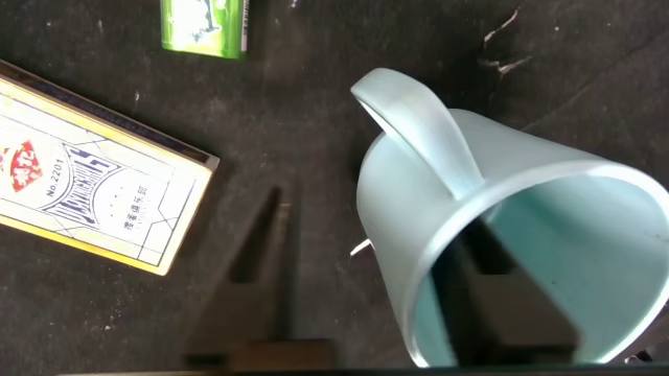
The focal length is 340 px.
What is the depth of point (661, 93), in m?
0.170
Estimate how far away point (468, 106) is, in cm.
16.0
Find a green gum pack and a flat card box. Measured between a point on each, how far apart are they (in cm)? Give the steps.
Green gum pack: at (206, 26), depth ≈ 12.0 cm
Flat card box: at (84, 172), depth ≈ 13.7 cm
Gap across the image ≈ 7.6 cm
Depth gap = 13.7 - 12.0 = 1.7 cm
Distance = √(gap across the image² + depth gap²) = √(7.6² + 1.7²) = 7.8 cm
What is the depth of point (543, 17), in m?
0.148
